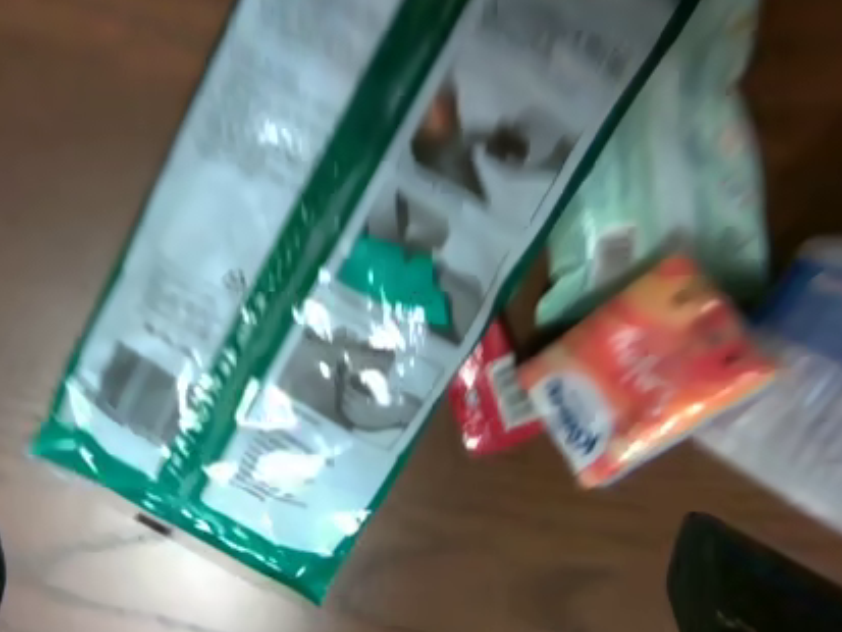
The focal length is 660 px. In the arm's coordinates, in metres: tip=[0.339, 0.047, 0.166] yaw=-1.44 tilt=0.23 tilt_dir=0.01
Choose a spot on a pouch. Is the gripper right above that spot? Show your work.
Pouch: at (335, 272)
Where the gripper would land: (319, 340)
Error right in the picture ≈ 0.005 m
Error up in the picture ≈ 0.025 m
Picture right, in the arm's axes = (cos(yaw), sin(yaw)) = (cos(-1.44), sin(-1.44)) = (0.130, -0.991)
Picture up, in the arm's axes = (-sin(yaw), cos(yaw)) = (0.991, 0.130)
Move = error right × picture right + error up × picture up = 0.005 × (0.130, -0.991) + 0.025 × (0.991, 0.130) = (0.025, -0.002) m
Target = tip + move = (0.339, 0.047) + (0.025, -0.002) = (0.364, 0.045) m
Distance to move = √(0.025² + (-0.002)²) = 0.025 m
Lined up (within 0.02 m)? 0.025 ≥ 0.02, so no
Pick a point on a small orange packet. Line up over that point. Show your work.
Small orange packet: at (630, 376)
Where the gripper would land: (319, 340)
Error right in the picture ≈ 0.107 m
Error up in the picture ≈ -0.009 m
Picture right, in the arm's axes = (cos(yaw), sin(yaw)) = (cos(-1.44), sin(-1.44)) = (0.130, -0.991)
Picture up, in the arm's axes = (-sin(yaw), cos(yaw)) = (0.991, 0.130)
Move = error right × picture right + error up × picture up = 0.107 × (0.130, -0.991) + (-0.009) × (0.991, 0.130) = (0.005, -0.107) m
Target = tip + move = (0.339, 0.047) + (0.005, -0.107) = (0.344, -0.060) m
Distance to move = √(0.005² + (-0.107)²) = 0.107 m
Lined up already (within 0.02 m)? 0.107 ≥ 0.02, so no
